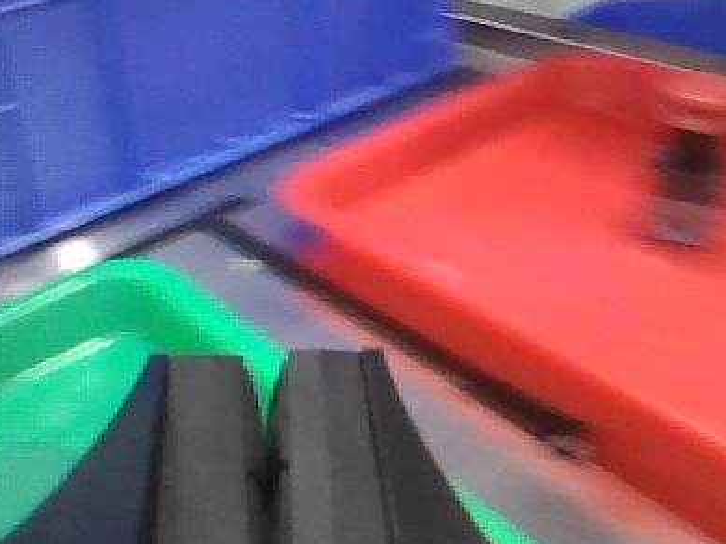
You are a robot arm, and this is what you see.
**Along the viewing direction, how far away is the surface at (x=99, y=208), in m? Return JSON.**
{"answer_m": 0.519}

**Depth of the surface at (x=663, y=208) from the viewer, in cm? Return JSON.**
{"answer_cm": 46.0}

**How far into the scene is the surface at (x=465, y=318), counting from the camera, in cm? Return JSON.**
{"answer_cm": 39.5}

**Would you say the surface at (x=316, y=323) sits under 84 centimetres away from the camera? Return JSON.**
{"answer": true}

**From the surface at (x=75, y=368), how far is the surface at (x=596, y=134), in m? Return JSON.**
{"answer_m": 0.347}

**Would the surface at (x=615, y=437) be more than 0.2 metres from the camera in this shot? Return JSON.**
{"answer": true}

